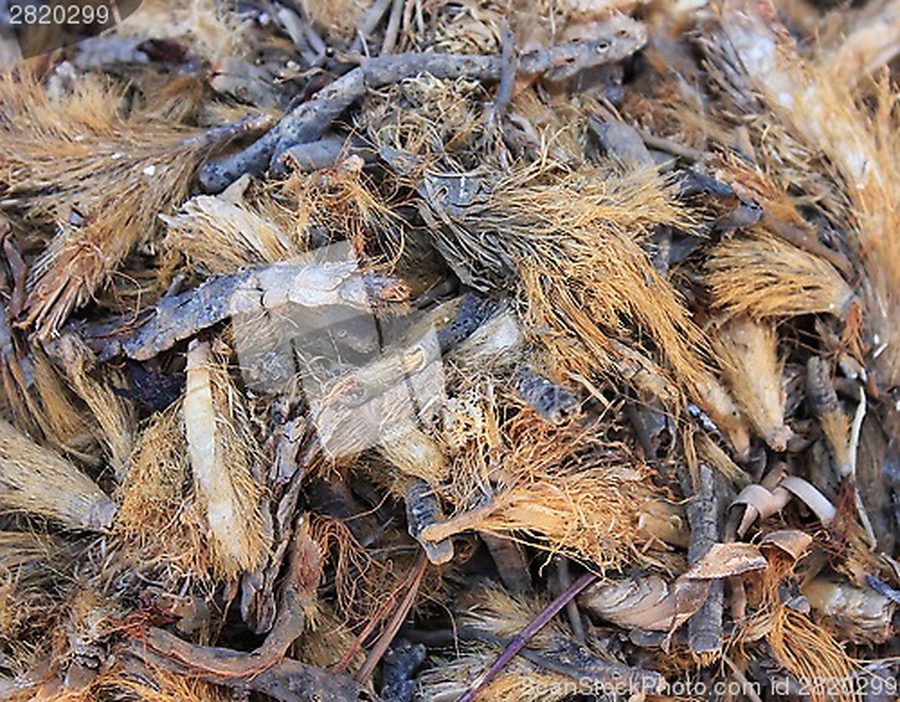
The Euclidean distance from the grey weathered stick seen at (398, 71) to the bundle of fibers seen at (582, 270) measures 8 cm.
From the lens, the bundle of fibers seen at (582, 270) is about 37 cm away.
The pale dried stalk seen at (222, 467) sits 36 cm from the camera.
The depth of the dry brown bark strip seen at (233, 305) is 37 cm.
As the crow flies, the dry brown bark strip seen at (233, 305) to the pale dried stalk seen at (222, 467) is 4 cm.
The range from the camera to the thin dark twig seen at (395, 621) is 37 cm.
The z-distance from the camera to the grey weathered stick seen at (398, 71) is 41 cm.
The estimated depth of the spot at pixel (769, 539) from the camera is 38 cm.
